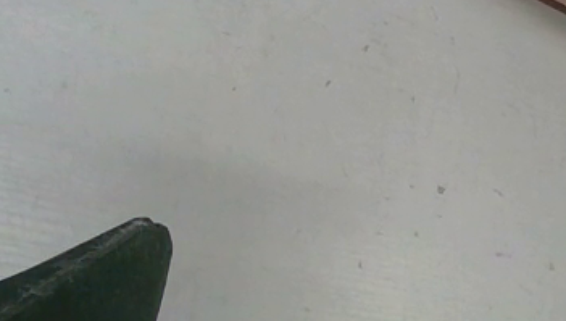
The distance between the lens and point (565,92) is 44.4 cm.
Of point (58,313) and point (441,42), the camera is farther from point (441,42).
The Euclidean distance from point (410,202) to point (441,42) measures 10.1 cm.
